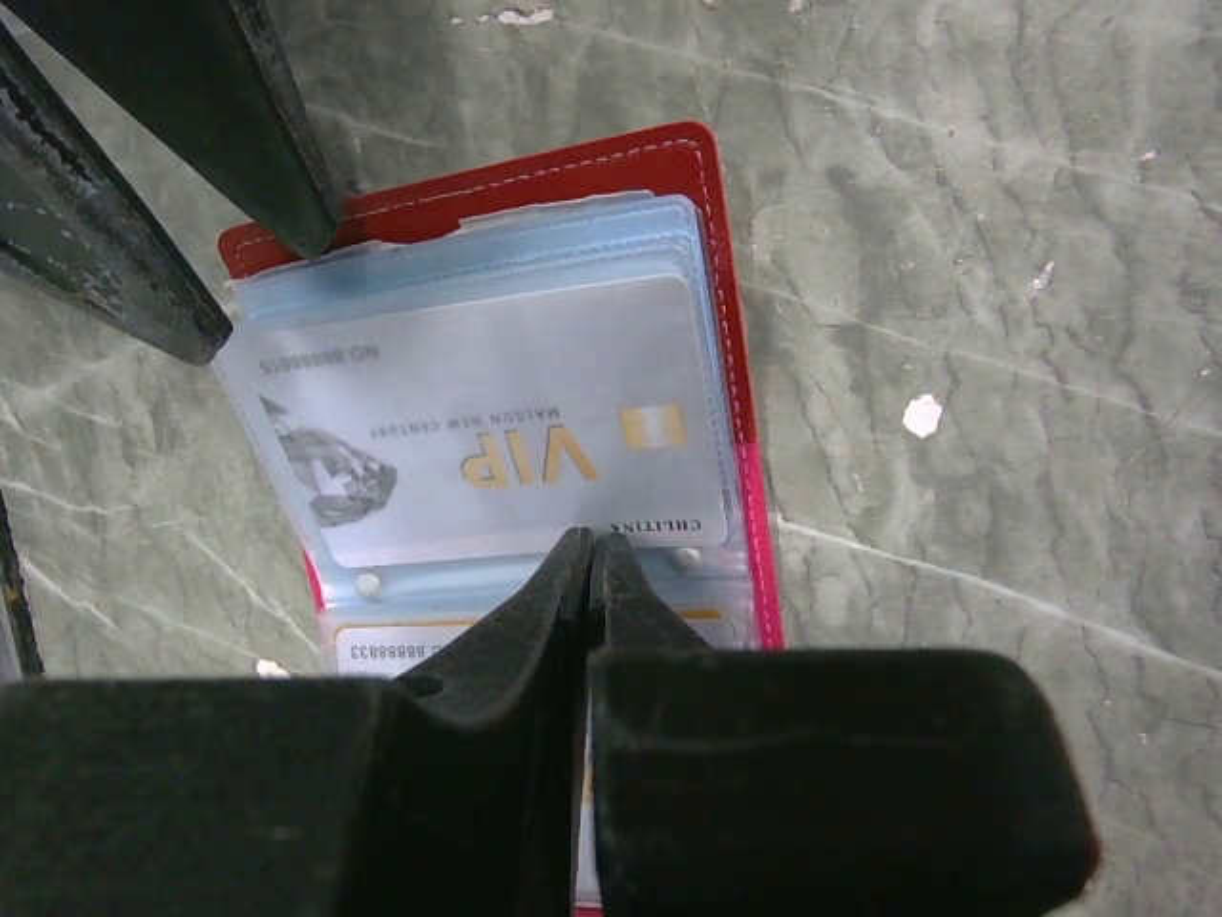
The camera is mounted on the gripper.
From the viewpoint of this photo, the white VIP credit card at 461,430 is 14.2 cm away.
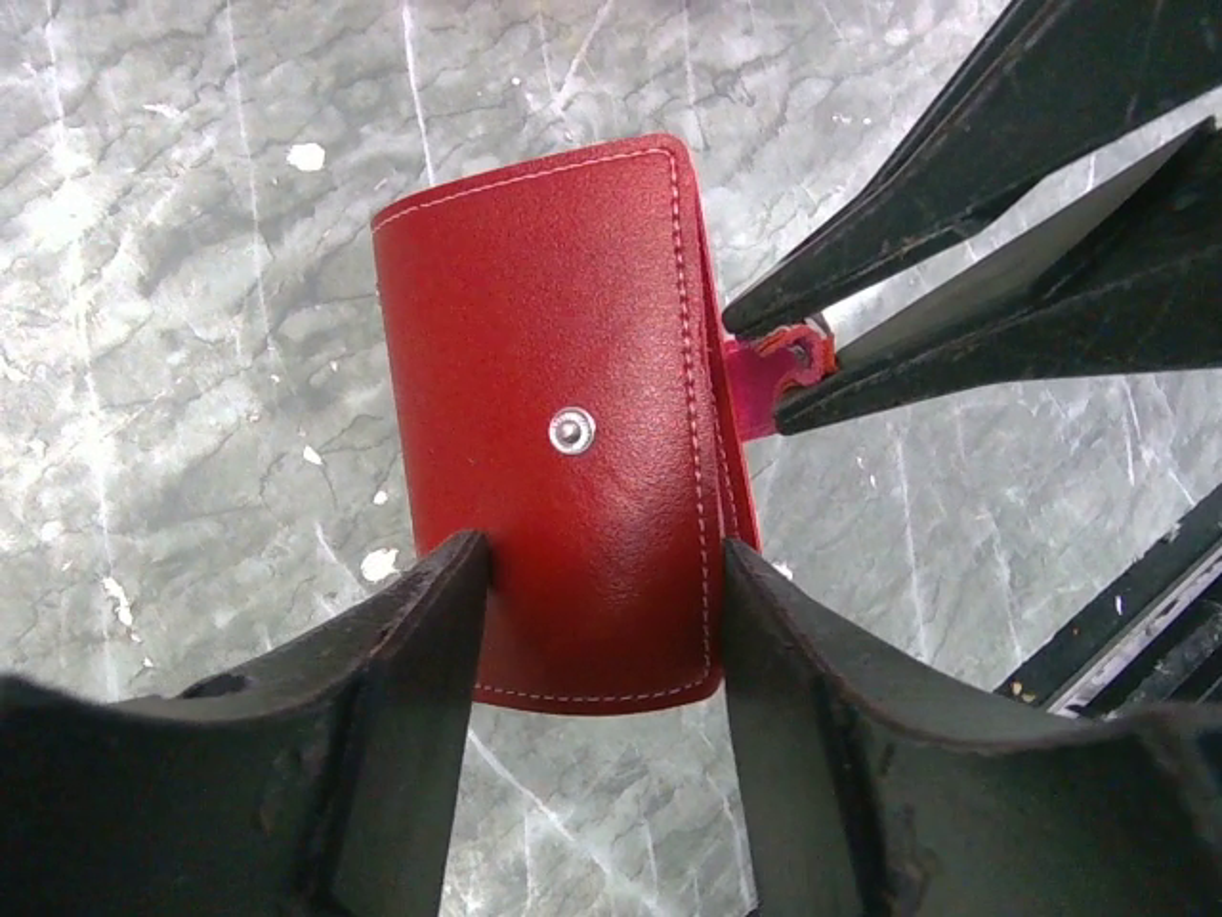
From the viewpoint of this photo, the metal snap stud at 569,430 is 13.3 cm away.
